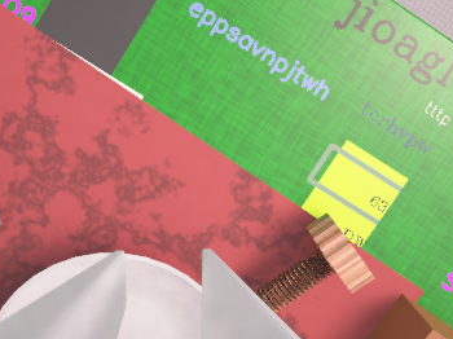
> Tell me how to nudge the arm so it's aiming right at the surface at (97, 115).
Move 6.0 cm to the left and 2.3 cm up.
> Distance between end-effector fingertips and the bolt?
I estimate 18.6 cm.
